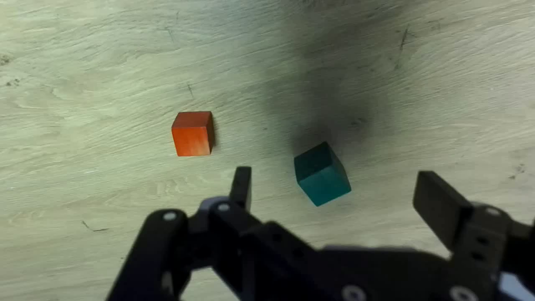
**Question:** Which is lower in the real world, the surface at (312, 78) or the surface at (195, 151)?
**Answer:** The surface at (312, 78)

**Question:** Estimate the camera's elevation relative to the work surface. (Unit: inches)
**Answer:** 13 inches

